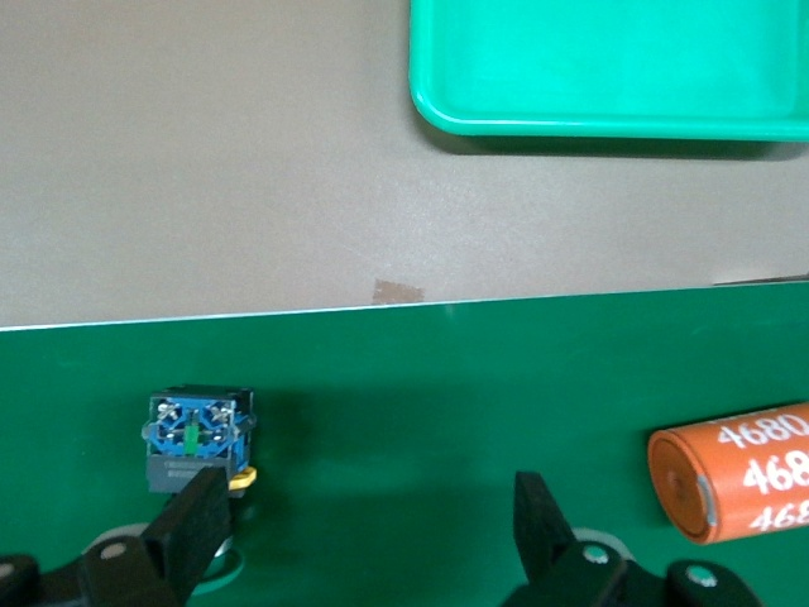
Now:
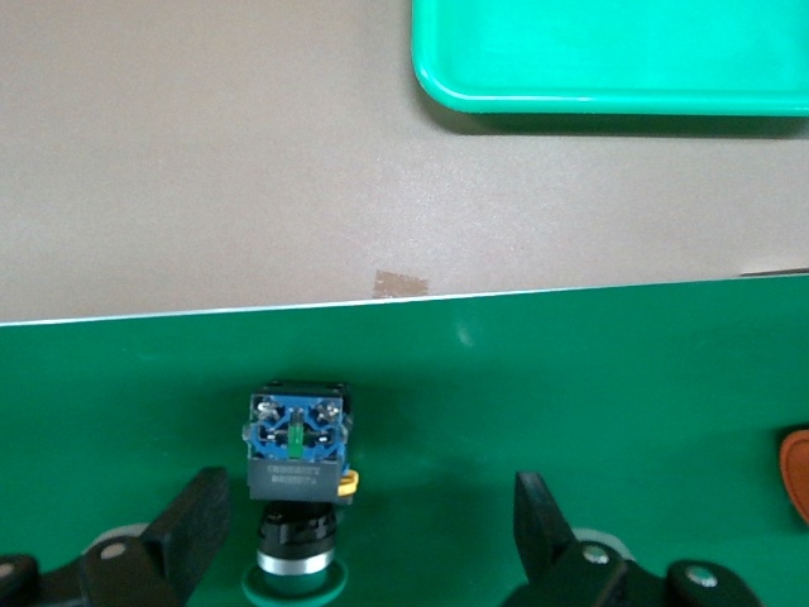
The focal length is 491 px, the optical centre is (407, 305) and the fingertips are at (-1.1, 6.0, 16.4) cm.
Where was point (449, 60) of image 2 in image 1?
[443, 86]
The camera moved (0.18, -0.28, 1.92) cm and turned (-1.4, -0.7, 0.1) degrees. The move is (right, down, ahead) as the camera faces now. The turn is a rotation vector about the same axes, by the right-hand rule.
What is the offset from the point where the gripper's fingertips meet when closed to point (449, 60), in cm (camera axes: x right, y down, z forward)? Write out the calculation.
Match in image 1: (443, 86)
Lens distortion: small, but the shift is too small to rely on once the turn is undone
Estimated depth ≈ 25.9 cm
Right of the camera ≈ 2.2 cm
Down from the camera ≈ -13.1 cm
From the fingertips = (right, down, depth) − fingertips = (2.2, -13.1, 25.9) − (-1.1, 6.0, 16.4) = (3.3, -19.1, 9.5) cm
Between the fingers? no
